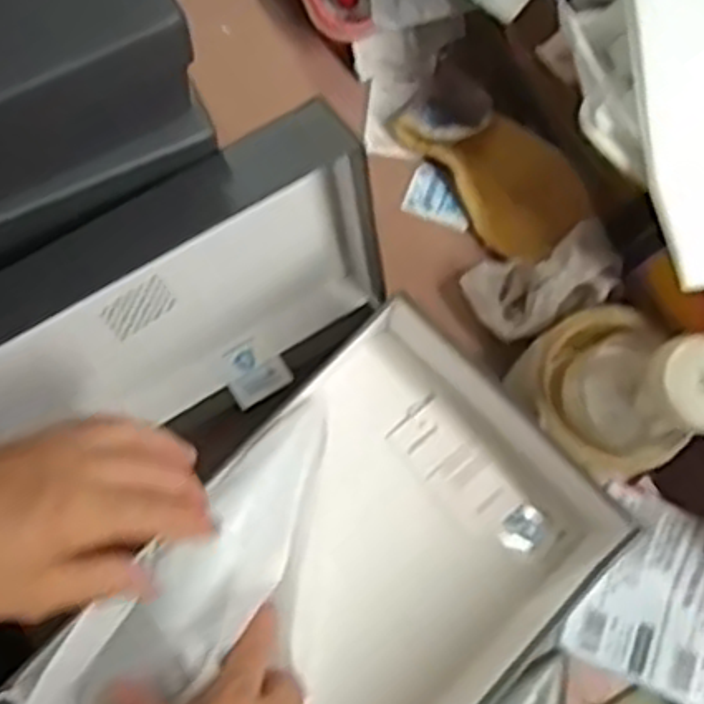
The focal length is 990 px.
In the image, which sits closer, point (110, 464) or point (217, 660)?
point (110, 464)

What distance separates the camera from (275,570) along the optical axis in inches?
21.73

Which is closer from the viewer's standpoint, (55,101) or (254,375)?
(55,101)

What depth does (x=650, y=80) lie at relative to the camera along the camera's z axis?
1.587 ft

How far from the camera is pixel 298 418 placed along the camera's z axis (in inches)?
21.88

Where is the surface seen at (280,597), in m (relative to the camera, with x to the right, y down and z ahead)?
(-0.042, 0.136, 0.578)

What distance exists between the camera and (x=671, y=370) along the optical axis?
45.0 centimetres

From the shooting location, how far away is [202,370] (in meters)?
0.614

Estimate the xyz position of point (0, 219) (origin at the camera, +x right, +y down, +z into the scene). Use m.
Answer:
(-0.162, -0.061, 0.437)

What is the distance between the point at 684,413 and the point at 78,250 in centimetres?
28.0

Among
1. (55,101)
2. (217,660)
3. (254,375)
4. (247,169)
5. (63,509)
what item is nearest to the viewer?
(55,101)

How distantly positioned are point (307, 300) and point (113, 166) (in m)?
0.216

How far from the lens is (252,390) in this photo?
60.8 centimetres

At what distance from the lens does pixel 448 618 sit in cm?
61.0

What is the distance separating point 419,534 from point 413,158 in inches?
9.38

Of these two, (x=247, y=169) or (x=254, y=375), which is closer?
(x=247, y=169)

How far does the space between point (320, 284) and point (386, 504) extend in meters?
0.141

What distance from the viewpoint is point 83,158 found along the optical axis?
1.430 feet

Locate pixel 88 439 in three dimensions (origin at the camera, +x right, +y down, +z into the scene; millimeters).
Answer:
(-121, 39, 448)

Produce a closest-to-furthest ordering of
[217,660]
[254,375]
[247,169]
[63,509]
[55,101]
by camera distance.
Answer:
[55,101]
[63,509]
[247,169]
[217,660]
[254,375]

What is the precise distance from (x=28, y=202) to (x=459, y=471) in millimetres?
312

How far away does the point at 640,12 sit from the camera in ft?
1.579

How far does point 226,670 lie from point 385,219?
286 mm
